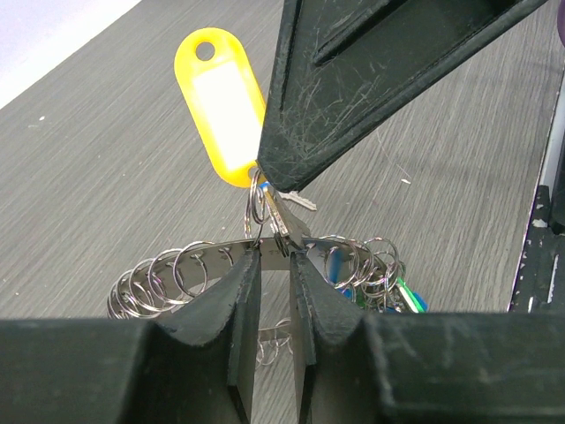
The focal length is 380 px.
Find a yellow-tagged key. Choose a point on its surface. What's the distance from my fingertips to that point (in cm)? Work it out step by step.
Where the fingertips would meet: at (274, 260), depth ≈ 14.9 cm
Yellow-tagged key: at (216, 79), depth ≈ 11.2 cm
Forward = object depth - fingertip depth = 11.2 - 14.9 = -3.7 cm
Right of the fingertips ≈ -1.6 cm
Down from the fingertips ≈ -5.8 cm
Distance = √(forward² + right² + down²) = √((-3.7)² + (-1.6)² + (-5.8)²) = 7.1 cm
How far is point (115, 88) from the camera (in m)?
0.540
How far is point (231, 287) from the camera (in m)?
0.104
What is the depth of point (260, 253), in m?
0.152
